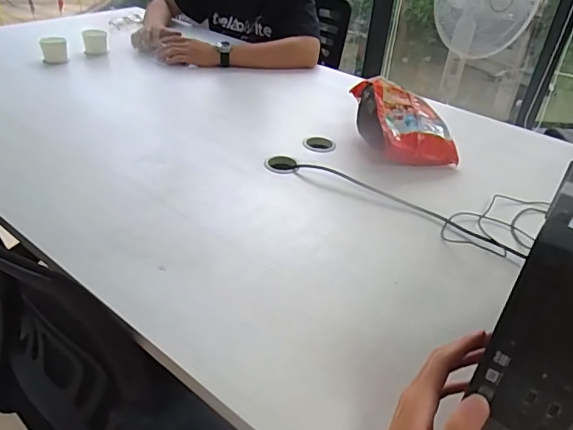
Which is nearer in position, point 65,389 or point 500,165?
point 65,389

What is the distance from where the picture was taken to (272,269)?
71.9 centimetres

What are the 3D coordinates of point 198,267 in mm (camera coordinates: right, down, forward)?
(-128, 77, 688)

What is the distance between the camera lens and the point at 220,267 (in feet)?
2.296

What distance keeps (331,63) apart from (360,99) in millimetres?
861

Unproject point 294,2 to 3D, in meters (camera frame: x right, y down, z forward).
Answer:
(0.028, -0.727, 1.623)

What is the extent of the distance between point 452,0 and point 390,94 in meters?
1.278

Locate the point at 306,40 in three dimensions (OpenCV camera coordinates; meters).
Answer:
(0.060, -0.533, 1.456)

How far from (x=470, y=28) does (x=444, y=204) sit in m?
1.402

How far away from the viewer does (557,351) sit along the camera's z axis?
0.302 m

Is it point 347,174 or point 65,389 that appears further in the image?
point 347,174

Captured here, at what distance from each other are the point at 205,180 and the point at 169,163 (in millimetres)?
96

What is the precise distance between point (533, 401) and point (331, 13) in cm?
170.8

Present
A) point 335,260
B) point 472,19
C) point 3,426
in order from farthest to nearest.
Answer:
point 472,19, point 3,426, point 335,260

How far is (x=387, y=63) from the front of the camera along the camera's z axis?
269.3 cm

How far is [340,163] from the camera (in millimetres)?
969

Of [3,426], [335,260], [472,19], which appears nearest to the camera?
[335,260]

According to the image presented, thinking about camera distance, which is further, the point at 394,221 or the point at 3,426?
the point at 3,426

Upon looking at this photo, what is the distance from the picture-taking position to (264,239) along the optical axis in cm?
75.7

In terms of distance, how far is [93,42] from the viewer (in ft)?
4.726

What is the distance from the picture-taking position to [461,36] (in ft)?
6.579

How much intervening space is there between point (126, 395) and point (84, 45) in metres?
1.150

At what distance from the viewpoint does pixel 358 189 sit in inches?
35.06
